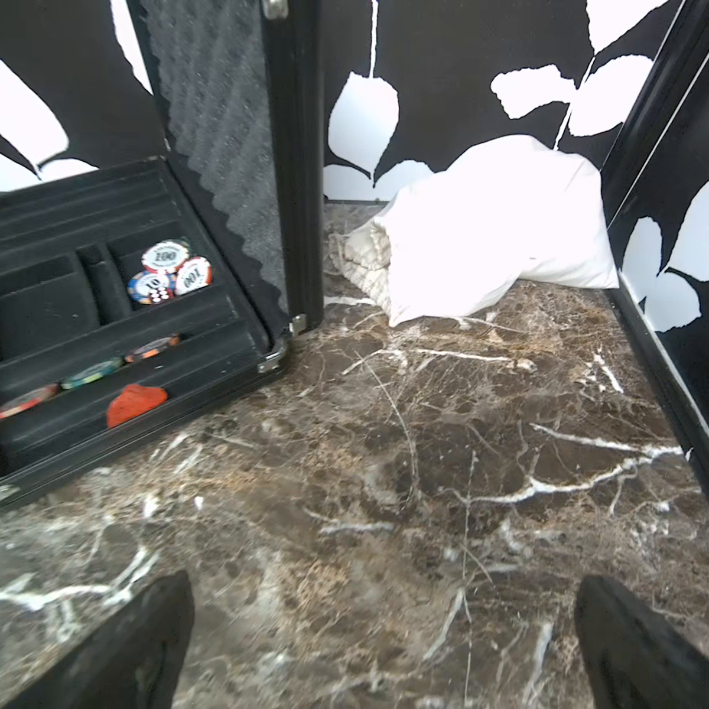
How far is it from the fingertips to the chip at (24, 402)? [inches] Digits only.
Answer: 11.7
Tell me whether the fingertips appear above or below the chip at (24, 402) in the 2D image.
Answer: below
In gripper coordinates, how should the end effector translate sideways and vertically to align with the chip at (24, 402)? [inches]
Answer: 9.5 to the left and 2.1 down
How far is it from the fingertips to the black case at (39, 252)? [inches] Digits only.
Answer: 17.2
